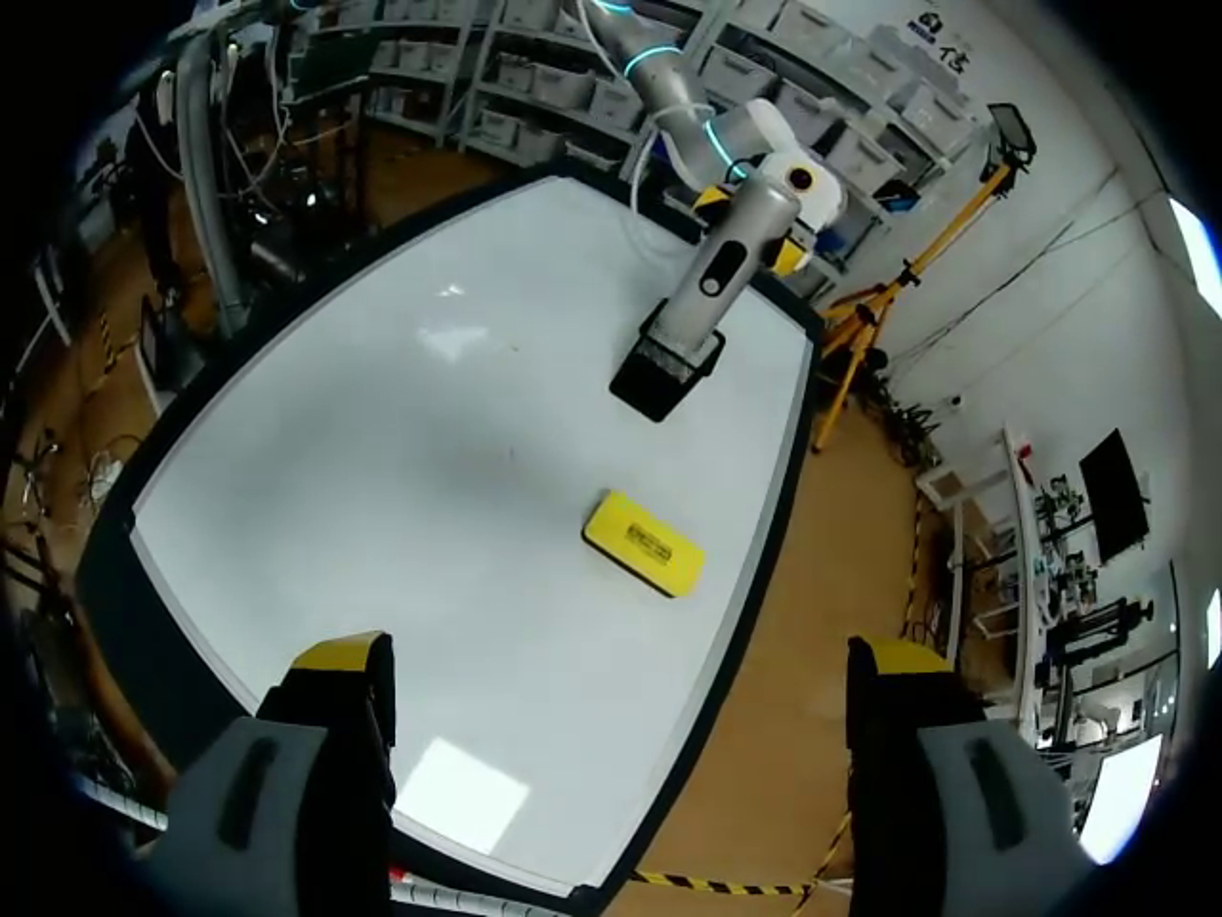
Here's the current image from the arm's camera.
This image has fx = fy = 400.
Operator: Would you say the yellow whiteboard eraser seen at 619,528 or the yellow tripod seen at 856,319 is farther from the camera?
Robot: yellow tripod
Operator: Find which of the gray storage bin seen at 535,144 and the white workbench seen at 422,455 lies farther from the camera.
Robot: gray storage bin
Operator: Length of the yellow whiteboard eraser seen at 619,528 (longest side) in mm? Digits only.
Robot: 110
